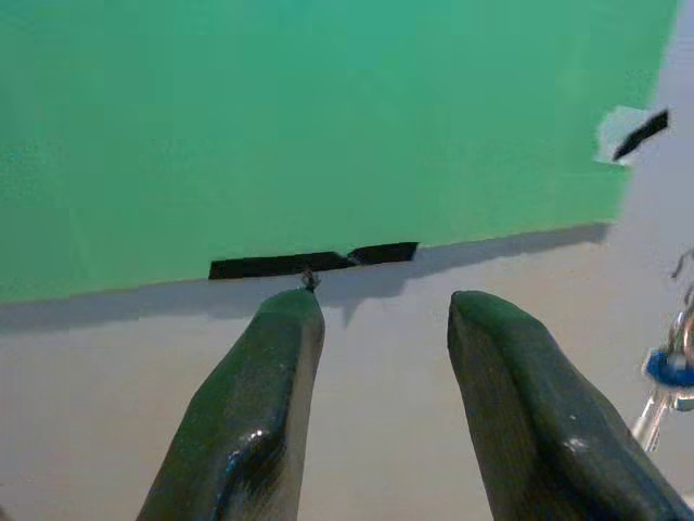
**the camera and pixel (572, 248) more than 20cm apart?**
yes

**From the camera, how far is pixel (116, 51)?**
26.7cm

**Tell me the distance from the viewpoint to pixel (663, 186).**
39.7cm

